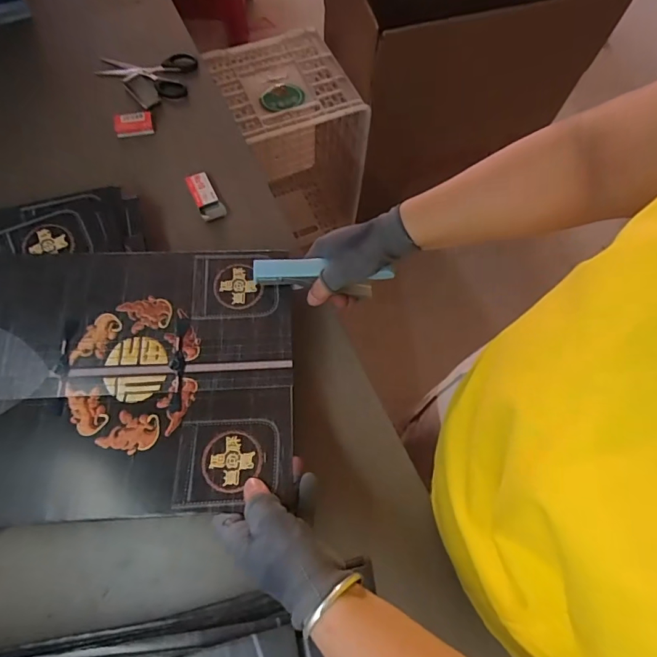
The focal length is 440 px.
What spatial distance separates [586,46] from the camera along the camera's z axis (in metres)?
0.980

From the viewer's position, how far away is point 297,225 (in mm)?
1429

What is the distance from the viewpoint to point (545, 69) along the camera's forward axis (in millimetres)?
1014

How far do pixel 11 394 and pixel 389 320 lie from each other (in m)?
1.194

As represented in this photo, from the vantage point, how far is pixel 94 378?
0.447 m

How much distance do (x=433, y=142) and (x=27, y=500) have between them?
1083mm

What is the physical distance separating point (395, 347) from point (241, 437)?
116.8cm

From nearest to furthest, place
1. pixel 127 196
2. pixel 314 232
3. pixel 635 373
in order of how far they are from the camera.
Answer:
pixel 635 373, pixel 127 196, pixel 314 232

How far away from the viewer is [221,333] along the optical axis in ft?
1.558

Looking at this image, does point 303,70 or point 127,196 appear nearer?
point 127,196

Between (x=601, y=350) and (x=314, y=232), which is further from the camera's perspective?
(x=314, y=232)

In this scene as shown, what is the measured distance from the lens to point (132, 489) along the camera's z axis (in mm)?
398

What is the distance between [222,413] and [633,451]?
34.9 cm

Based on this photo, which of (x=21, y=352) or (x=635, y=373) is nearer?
(x=635, y=373)

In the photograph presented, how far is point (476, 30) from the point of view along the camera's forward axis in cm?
88.9

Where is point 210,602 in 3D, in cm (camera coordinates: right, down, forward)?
(-11.5, 26.6, 42.9)

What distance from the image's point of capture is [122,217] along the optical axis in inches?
20.90

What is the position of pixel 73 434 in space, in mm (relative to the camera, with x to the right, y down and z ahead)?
(-245, 101, 424)

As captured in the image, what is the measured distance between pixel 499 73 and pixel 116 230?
89.7 cm

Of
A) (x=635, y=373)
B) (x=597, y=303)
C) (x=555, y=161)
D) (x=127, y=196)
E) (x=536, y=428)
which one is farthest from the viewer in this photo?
(x=127, y=196)

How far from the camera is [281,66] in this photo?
3.395 feet

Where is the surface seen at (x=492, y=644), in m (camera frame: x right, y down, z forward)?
(0.151, 0.291, 0.406)

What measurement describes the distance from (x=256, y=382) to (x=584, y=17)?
104.6cm
